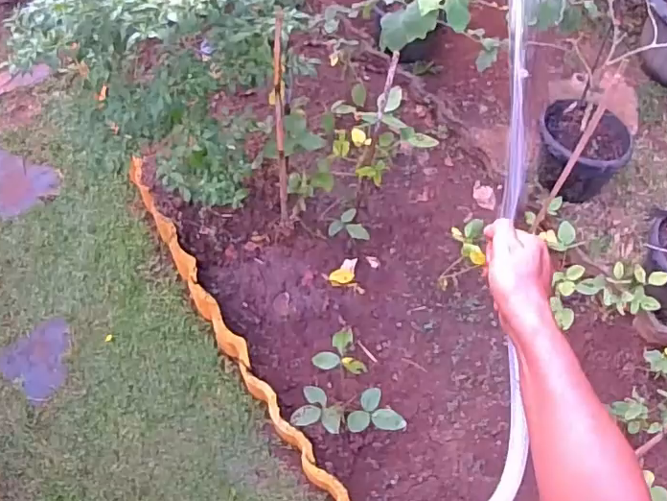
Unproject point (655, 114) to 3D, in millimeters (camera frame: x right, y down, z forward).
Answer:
(1525, -595, 2434)

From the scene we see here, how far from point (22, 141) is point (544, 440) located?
2251 mm

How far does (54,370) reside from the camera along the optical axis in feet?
5.280

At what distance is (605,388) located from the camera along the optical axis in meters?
1.553

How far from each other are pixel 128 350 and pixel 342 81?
1194 mm

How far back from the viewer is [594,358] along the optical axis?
160.6 cm

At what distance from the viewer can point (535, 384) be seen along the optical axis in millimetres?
511

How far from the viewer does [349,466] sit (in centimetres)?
144.6

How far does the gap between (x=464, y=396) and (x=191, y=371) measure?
0.766m

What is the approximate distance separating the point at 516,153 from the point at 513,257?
0.122 m

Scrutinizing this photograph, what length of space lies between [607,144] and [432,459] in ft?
4.322

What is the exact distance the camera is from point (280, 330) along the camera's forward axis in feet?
5.453

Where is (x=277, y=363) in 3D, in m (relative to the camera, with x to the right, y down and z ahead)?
(-0.156, 0.314, 1.605)

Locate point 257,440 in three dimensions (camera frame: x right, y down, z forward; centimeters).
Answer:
(-20.9, 52.1, 154.0)

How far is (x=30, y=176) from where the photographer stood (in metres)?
2.040

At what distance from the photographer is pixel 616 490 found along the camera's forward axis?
0.427 meters

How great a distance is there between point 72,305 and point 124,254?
25.4 centimetres

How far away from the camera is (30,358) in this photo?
5.358 ft
